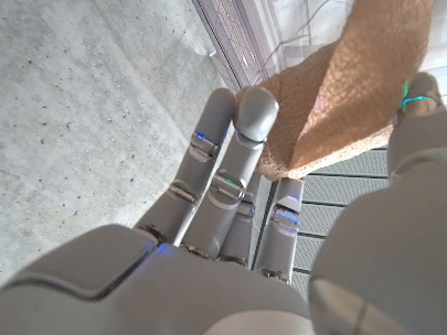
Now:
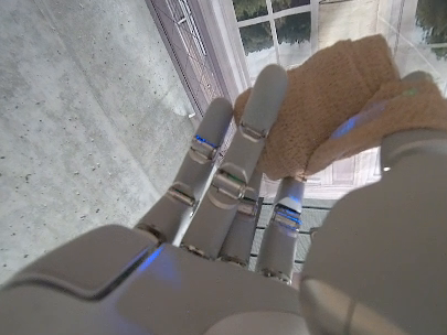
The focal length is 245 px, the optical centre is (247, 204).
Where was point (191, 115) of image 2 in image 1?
[212, 53]
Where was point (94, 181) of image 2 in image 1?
[126, 128]
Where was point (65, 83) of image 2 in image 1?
[86, 27]
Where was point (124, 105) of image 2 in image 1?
[144, 47]
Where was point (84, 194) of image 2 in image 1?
[119, 141]
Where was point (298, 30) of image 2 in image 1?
out of view
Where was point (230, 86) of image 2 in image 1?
[250, 11]
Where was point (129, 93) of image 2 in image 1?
[148, 33]
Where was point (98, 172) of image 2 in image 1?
[129, 119]
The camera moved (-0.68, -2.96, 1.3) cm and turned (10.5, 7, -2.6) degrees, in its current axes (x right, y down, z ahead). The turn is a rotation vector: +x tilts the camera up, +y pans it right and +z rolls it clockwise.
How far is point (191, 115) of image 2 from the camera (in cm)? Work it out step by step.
Same point in image 1: (212, 53)
Lens distortion: small, but non-square pixels can throw off triangulation
Depth ≈ 91.6 cm
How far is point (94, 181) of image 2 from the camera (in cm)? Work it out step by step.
Same point in image 1: (126, 128)
Lens distortion: small, but non-square pixels can throw off triangulation
Depth ≈ 57.8 cm
